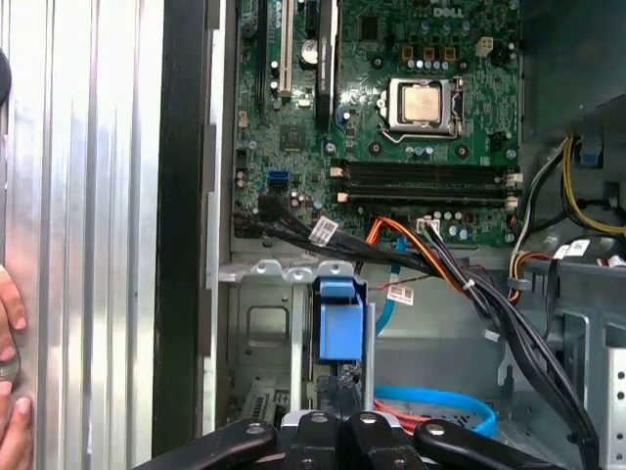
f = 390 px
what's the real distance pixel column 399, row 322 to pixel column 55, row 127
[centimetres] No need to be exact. 36
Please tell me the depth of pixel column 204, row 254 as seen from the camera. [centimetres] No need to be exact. 18
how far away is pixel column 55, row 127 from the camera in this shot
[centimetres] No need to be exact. 34
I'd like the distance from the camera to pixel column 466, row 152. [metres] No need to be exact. 0.33
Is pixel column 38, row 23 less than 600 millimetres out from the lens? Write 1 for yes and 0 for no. 1
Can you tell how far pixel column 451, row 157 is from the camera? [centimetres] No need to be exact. 33
